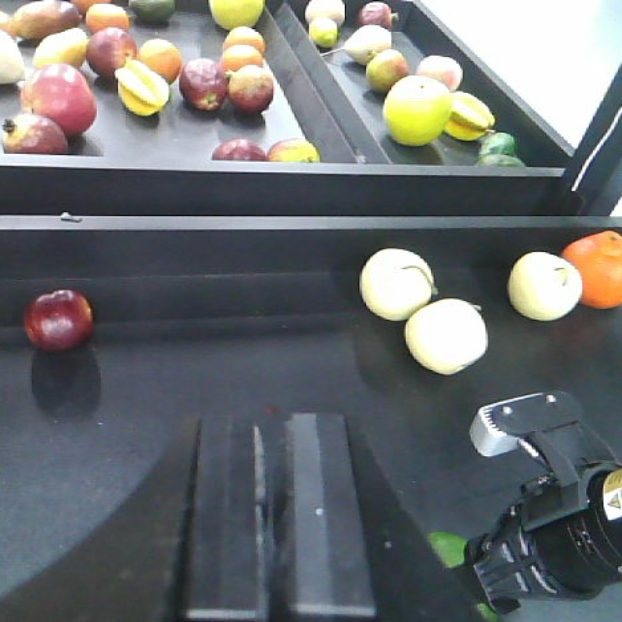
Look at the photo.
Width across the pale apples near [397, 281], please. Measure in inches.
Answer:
3.1
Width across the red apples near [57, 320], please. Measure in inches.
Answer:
2.4
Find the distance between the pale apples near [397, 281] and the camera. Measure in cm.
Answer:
71.1
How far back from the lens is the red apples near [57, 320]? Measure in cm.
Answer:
60.7
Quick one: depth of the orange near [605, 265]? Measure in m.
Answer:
0.783
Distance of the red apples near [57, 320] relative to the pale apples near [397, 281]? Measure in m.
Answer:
0.352
